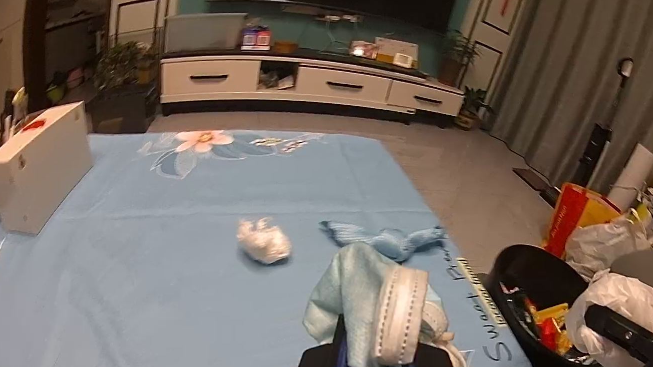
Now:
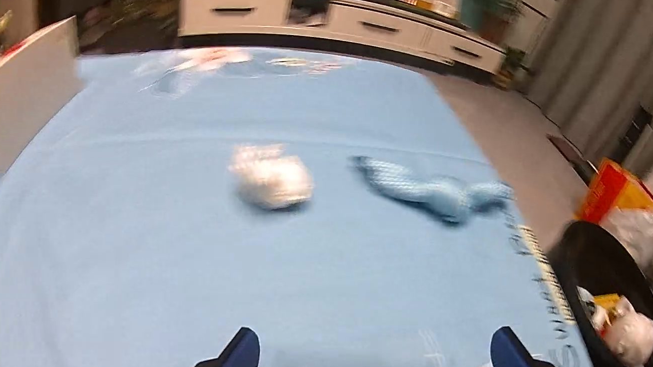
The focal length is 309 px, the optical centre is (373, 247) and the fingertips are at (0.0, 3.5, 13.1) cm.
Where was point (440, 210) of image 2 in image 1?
[387, 254]
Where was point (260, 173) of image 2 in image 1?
[256, 240]
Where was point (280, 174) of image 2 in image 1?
[269, 240]
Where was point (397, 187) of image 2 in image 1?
[355, 241]
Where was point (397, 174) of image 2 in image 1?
[354, 232]
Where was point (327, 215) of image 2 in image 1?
[304, 264]
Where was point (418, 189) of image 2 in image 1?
[370, 241]
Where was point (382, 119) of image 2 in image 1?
[342, 188]
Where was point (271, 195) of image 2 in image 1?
[264, 255]
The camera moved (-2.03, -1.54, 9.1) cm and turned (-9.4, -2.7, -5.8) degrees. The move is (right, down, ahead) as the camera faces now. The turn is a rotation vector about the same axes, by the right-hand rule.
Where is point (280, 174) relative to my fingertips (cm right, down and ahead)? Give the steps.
Same point in image 1: (269, 240)
Lens distortion: small
Corrected for the turn = (269, 240) rotated by (9.4, 2.7, 5.8) degrees = (287, 179)
Parallax in x = 287 - 280 = 7 px, too small to triangulate
Depth by eye ≈ 18.9 cm
Right of the camera ≈ -6.0 cm
Down from the camera ≈ -4.7 cm
From the fingertips = (right, down, depth) - fingertips = (-6.0, -4.7, 18.9) - (0.0, 3.5, 13.1) = (-6.0, -8.2, 5.8) cm
Between the fingers? no
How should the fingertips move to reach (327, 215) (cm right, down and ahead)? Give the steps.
Same point in image 1: (304, 264)
Lens distortion: small
Corrected for the turn = (304, 264) rotated by (9.4, 2.7, 5.8) degrees = (320, 207)
Parallax in y = 207 - 215 = -8 px, too small to triangulate
Depth by eye ≈ 21.3 cm
Right of the camera = (x - centre x) · depth / focal length = (327 - 373) · 21.3 / 309 = -3.2 cm
Down from the camera = (y - centre y) · depth / focal length = (215 - 247) · 21.3 / 309 = -2.2 cm
From the fingertips = (right, down, depth) - fingertips = (-3.2, -2.2, 21.3) - (0.0, 3.5, 13.1) = (-3.2, -5.7, 8.2) cm
Between the fingers? no
